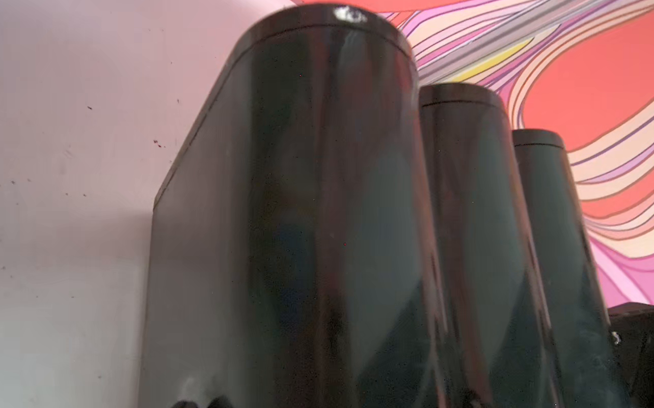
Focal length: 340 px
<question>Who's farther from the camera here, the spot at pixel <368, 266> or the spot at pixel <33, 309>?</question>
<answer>The spot at pixel <33, 309>.</answer>
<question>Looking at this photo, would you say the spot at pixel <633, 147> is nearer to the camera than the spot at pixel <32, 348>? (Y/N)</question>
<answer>N.</answer>
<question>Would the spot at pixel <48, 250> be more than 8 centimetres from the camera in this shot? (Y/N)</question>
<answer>Y.</answer>
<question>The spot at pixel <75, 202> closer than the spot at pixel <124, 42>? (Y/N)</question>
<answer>Y.</answer>
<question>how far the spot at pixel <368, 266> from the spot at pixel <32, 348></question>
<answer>18.7 centimetres.</answer>
